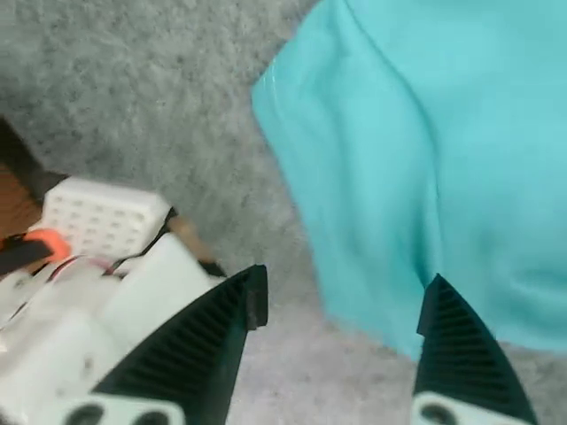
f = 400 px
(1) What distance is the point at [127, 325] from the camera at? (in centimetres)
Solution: 16.7 cm
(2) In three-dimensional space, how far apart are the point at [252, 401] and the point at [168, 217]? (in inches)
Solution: 5.9 in
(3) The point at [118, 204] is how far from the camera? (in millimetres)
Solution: 176 mm
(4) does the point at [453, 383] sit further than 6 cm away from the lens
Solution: yes
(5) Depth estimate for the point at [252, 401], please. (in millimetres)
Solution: 268 mm
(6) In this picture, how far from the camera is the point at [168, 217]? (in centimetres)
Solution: 19.0 cm
